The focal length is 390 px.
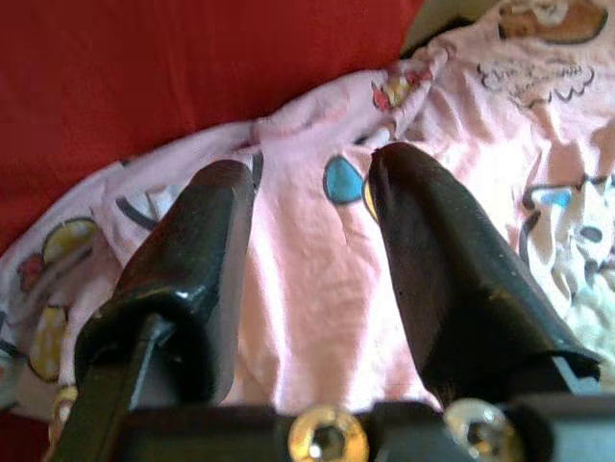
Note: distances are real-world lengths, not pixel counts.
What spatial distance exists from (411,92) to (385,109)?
5.6 cm

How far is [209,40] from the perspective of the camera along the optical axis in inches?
13.69

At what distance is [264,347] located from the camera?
291mm

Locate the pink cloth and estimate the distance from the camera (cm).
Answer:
(307, 290), 30.5 cm

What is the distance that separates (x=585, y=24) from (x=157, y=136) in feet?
2.348

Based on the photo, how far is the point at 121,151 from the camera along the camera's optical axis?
1.355ft

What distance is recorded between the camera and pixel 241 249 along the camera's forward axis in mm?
76

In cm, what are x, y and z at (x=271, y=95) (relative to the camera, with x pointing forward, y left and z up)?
(48.2, 4.0, 16.8)

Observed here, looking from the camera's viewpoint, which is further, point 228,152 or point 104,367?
point 228,152

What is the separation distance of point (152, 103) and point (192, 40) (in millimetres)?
79

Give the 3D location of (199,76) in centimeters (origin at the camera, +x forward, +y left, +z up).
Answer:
(38.1, 10.4, 15.2)

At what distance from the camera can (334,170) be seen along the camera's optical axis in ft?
1.135

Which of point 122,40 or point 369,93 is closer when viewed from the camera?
point 122,40

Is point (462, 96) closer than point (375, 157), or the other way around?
point (375, 157)

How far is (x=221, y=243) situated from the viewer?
64 mm

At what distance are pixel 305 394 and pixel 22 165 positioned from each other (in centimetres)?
30.8

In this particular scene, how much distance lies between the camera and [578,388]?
0.192 feet

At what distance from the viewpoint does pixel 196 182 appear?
7.7 cm
